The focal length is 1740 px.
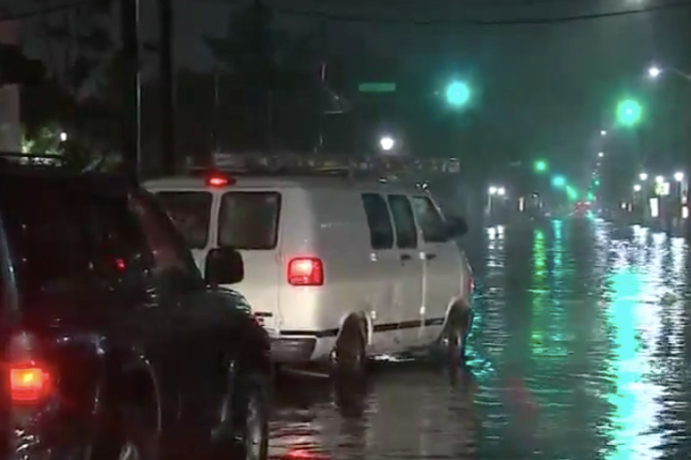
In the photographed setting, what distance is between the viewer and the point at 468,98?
3736cm

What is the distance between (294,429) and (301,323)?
2.10m

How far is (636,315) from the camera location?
25.5m

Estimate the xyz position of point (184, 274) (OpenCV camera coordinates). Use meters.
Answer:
(-0.89, 0.24, 9.58)

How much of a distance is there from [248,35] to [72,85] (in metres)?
7.56

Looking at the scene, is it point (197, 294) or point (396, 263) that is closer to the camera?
point (197, 294)

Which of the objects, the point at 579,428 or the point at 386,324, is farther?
the point at 386,324

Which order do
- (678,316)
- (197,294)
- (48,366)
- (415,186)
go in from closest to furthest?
(48,366) < (197,294) < (415,186) < (678,316)

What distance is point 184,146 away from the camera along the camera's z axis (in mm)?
55206

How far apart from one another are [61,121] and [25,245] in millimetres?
45403

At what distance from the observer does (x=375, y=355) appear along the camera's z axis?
18.0 m

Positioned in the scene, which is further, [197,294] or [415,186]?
[415,186]

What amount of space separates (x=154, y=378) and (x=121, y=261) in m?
0.63

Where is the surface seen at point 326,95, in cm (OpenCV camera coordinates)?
(-65, -473, 6097)

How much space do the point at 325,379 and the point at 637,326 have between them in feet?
25.1

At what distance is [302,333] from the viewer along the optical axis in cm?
1560

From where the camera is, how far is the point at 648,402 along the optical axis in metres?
15.1

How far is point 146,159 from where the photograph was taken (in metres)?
49.6

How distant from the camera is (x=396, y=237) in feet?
56.5

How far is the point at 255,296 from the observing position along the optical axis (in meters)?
15.5

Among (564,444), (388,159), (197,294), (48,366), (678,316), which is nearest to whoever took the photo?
(48,366)

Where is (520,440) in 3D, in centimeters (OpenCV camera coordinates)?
(130, 156, 1290)

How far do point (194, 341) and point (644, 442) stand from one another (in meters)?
4.74
